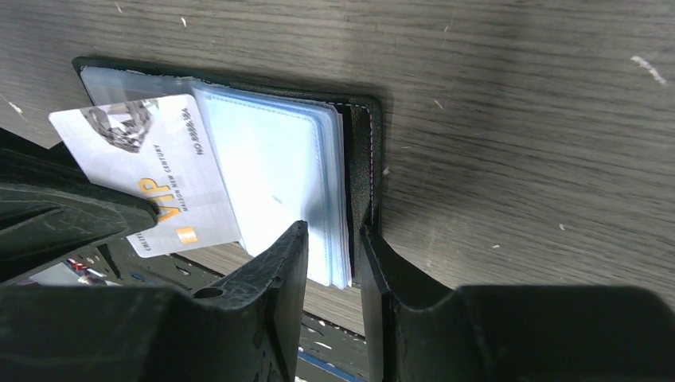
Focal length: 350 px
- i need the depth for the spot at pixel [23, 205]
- Its depth is about 13.9 cm.
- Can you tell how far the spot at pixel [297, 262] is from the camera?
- The depth is 11.1 cm.
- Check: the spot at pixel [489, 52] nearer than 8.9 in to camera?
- yes
